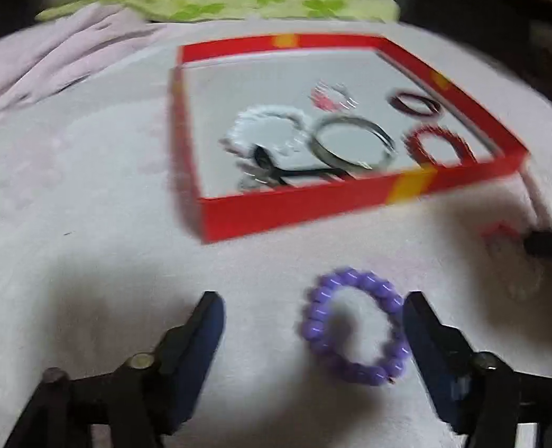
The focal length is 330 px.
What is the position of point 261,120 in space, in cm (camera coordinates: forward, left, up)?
(24.8, 1.2, 8.2)

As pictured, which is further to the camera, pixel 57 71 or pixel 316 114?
pixel 57 71

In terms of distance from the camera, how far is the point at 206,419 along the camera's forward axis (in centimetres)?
11.9

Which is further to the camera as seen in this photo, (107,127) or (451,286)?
(107,127)

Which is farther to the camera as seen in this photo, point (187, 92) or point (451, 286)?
point (187, 92)

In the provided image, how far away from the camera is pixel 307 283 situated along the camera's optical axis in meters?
0.162

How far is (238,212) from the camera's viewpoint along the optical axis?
0.162 metres

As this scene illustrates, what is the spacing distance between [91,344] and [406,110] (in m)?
0.300

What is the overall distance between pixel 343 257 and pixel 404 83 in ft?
0.832

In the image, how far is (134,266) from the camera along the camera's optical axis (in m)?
0.170

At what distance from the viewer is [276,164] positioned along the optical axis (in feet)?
0.694

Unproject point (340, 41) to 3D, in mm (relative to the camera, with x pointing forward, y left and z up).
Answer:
(360, -78, 233)

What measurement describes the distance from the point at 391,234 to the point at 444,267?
38 mm

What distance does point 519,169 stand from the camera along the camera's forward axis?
237 mm

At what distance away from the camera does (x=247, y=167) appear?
0.693 ft

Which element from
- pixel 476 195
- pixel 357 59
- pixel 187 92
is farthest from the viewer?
pixel 357 59

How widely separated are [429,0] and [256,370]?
121.1 cm

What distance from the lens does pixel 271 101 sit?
270 millimetres

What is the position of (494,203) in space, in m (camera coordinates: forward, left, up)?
(0.201, -0.161, 0.014)

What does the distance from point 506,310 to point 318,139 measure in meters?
0.172

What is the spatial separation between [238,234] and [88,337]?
0.329ft

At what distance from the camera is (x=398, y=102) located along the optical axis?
0.896 feet

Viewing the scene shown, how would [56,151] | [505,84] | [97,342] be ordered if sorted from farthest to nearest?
[505,84]
[56,151]
[97,342]
